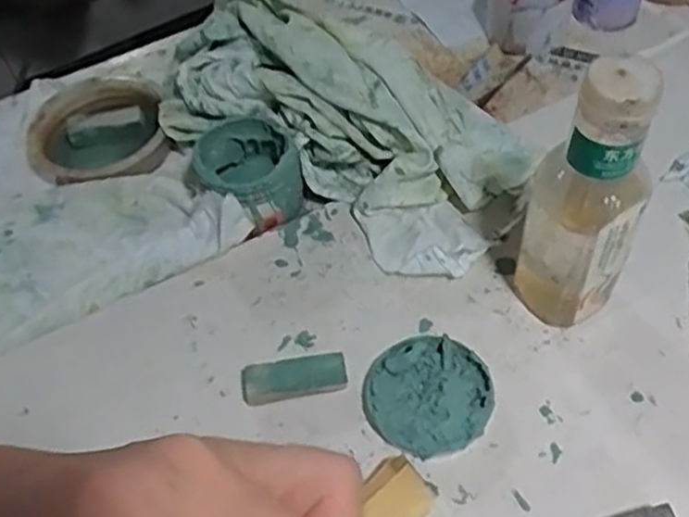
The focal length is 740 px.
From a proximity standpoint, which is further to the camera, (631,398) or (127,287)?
(127,287)

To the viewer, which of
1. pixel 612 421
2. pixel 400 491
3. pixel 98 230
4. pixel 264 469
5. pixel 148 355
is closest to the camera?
pixel 264 469

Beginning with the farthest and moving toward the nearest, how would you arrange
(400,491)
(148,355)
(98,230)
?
(98,230) → (148,355) → (400,491)

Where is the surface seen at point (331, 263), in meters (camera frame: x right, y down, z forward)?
(-0.010, 0.004, 0.564)

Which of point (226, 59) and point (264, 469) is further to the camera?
point (226, 59)

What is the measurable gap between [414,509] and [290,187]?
263mm

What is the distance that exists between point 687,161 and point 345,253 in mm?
288

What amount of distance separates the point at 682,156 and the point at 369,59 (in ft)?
0.880

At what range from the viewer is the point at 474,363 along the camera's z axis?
496 millimetres

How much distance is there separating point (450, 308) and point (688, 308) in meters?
0.168

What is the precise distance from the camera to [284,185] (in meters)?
0.570

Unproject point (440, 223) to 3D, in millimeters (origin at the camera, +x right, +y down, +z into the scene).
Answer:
(75, -27, 577)

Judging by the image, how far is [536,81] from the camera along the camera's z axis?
69.1 cm

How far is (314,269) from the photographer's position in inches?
22.13

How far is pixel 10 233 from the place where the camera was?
620 millimetres

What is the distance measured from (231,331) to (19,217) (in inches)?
9.03

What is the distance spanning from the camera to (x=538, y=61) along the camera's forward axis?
702 mm

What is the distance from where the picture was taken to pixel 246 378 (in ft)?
1.634

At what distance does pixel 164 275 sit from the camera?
0.566 meters

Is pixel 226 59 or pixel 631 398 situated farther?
pixel 226 59

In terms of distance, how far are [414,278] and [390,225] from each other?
0.050 meters

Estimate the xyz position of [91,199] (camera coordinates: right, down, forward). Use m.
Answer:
(-0.212, -0.049, 0.622)

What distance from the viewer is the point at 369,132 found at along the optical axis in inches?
22.28
